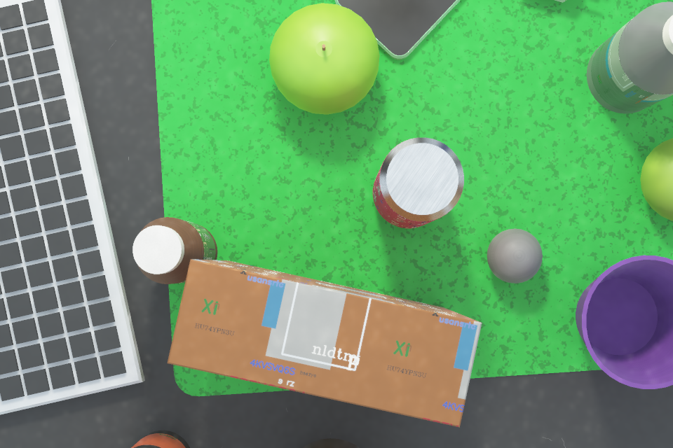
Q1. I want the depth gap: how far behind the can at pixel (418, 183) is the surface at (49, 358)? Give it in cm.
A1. That's about 11.3 cm.

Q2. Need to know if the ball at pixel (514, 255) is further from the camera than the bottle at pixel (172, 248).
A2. yes

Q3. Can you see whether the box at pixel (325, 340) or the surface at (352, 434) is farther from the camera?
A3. The surface at (352, 434) is more distant.

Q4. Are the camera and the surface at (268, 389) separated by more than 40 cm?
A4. yes

